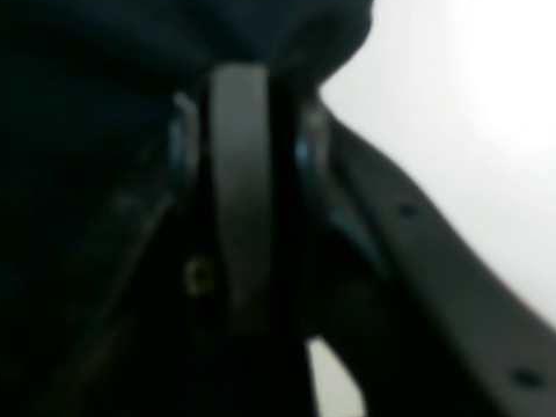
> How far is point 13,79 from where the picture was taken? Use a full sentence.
Point 13,79 is at a depth of 14.6 cm.
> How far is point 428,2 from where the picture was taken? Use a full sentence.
Point 428,2 is at a depth of 17.9 cm.
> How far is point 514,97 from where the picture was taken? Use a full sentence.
Point 514,97 is at a depth of 18.2 cm.
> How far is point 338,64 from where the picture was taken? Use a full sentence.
Point 338,64 is at a depth of 16.2 cm.
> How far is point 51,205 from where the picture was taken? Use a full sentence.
Point 51,205 is at a depth of 14.9 cm.
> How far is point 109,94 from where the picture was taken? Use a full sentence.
Point 109,94 is at a depth of 14.8 cm.
